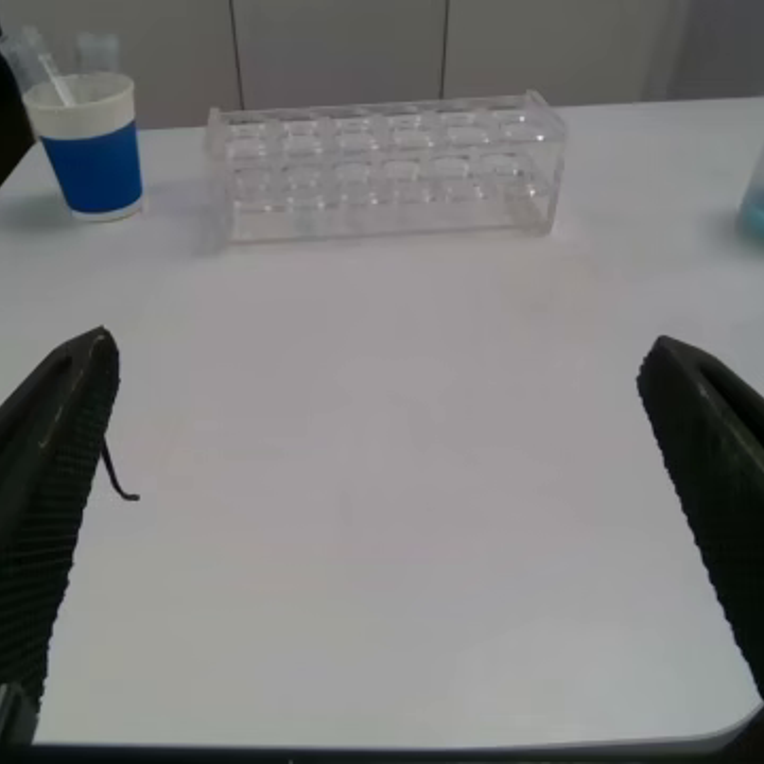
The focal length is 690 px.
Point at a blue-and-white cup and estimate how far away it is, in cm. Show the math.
Location: (88, 130)
Edge pixels: (76, 74), (90, 220)
Size in pixels = √((90 − 76)² + (220 − 74)²) = 147 px
Physical size ≈ 10.6 cm
Depth = focal length × physical size / size in pixels = 690 × 10.6 / 147 = 49.8 cm
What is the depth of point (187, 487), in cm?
32.0
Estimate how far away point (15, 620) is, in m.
0.078
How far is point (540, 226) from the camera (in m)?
0.481
